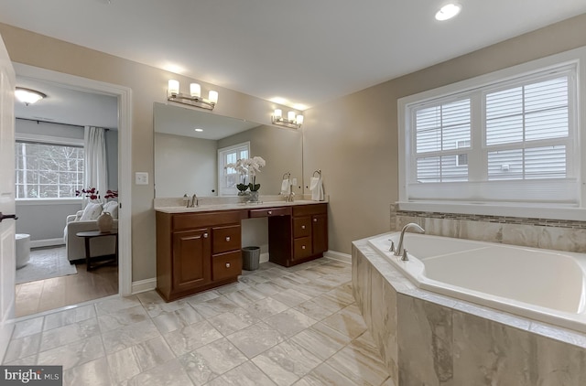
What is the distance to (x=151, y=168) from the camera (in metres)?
2.54

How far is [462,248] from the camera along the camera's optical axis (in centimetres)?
212

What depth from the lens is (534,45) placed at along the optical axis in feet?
6.60

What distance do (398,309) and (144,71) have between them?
3.03 m

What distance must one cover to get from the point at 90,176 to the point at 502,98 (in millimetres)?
6607

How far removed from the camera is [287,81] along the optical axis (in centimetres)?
295

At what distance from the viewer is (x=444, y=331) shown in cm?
107

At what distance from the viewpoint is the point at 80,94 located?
10.9 feet

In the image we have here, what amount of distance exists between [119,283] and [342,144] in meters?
3.05

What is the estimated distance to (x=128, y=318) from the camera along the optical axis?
1.95 metres

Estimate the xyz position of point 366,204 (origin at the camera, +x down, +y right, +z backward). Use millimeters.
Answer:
(150, 964, -3166)

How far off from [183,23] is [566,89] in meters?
3.07

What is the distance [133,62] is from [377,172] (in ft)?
9.57

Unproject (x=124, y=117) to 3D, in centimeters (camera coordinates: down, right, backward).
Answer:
(-74, -165, -236)

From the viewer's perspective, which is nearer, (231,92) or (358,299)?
(358,299)

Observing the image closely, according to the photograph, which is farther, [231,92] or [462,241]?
[231,92]

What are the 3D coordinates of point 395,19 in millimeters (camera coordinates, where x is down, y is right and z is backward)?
(-1332, 784, -1859)

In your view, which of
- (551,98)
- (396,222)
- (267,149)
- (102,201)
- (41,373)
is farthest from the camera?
(102,201)

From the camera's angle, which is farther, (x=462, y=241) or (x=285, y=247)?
(x=285, y=247)

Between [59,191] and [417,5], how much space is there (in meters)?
6.57

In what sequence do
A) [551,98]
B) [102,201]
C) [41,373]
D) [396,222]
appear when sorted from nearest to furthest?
[41,373], [551,98], [396,222], [102,201]

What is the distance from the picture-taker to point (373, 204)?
10.1 ft

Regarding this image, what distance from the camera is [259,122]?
135 inches
